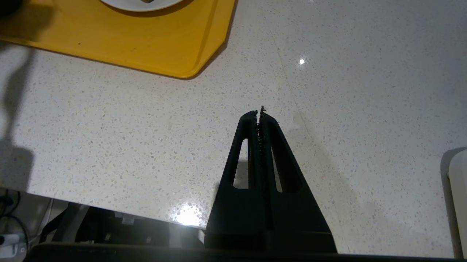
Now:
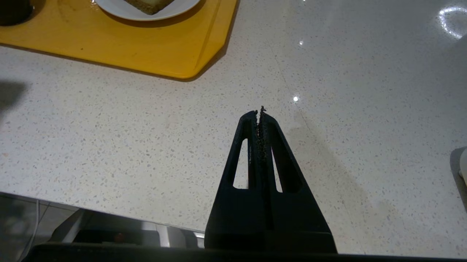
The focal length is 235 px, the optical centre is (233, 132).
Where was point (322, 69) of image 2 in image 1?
[326, 65]
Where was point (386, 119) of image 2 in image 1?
[385, 120]
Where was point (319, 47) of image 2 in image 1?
[324, 38]
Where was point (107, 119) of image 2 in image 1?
[111, 120]
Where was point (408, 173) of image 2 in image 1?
[399, 174]
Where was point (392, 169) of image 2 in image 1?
[383, 171]
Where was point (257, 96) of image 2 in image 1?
[258, 95]
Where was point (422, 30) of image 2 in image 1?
[439, 16]
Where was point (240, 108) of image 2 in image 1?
[240, 108]
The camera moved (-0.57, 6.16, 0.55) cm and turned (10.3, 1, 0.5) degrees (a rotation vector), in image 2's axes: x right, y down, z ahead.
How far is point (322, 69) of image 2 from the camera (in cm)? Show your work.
Same point in image 1: (326, 65)
Lens distortion: small
Without the rotation = (326, 65) rotated by (-10.3, -1, -0.5) degrees = (318, 108)
Shift in y = 108 - 69 = 39 px
Pixels from centre = 108 - 132 = -24 px
Depth = (focal length × move down - pixels from centre × move ahead) / shift = (235 × 6.16 - (-24) × 0.55) / 39 = (1447.6 - (-13.2)) / 39 = 1460.8 / 39 = 37.5 cm
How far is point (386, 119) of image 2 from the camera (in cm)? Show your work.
Same point in image 1: (385, 120)
Lens distortion: small
Without the rotation = (385, 120) rotated by (-10.3, -1, -0.5) degrees = (380, 161)
Shift in y = 161 - 119 = 42 px
Pixels from centre = 161 - 132 = 29 px
Depth = (focal length × move down - pixels from centre × move ahead) / shift = (235 × 6.16 - 29 × 0.55) / 42 = (1447.6 - 15.95) / 42 = 1431.65 / 42 = 34.1 cm
